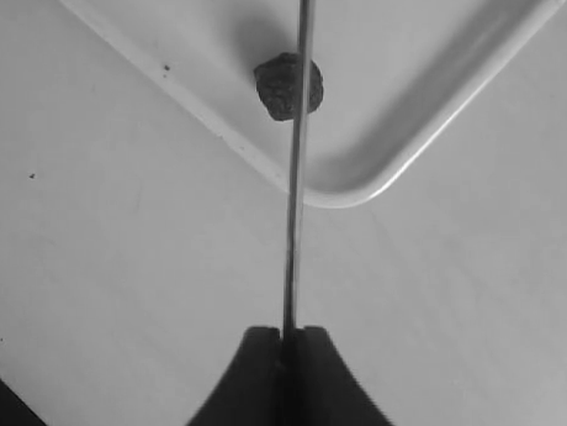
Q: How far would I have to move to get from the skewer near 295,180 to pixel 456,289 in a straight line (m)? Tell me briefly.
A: Going straight from the skewer near 295,180 to pixel 456,289 covers 0.081 meters.
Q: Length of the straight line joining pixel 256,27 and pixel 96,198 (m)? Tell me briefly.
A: Measured in 3D, the distance from pixel 256,27 to pixel 96,198 is 0.100 meters.
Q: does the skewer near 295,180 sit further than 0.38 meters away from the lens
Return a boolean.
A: false
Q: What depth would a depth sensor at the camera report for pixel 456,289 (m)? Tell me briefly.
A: In this image, the depth of pixel 456,289 is roughly 0.252 meters.
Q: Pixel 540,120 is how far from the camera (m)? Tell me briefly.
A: Seen from the camera, pixel 540,120 lies at a depth of 0.229 meters.
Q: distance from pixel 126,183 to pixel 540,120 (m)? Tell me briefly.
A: The Euclidean distance from pixel 126,183 to pixel 540,120 measures 0.167 meters.
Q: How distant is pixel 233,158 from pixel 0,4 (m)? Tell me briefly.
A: distance from pixel 0,4 to pixel 233,158 is roughly 0.111 meters
